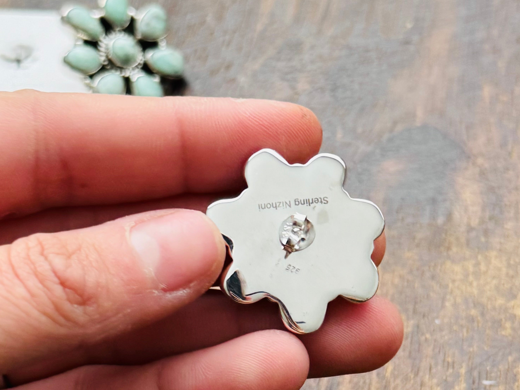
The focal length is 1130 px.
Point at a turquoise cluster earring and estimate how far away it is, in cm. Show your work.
Location: (122, 47)
Endpoints: (61, 9), (180, 78)
Span in pixels = sqrt((180 - 61)^2 + (78 - 9)^2) = 138 px
Actual span ≈ 2.7 cm
Depth = focal length * actual span / span in pixels = 1130 * 2.7 / 138 = 22.1 cm
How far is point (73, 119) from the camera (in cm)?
19.2
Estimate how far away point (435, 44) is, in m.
0.224
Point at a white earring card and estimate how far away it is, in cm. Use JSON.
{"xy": [13, 52], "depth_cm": 22.8}
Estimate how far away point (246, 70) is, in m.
0.224
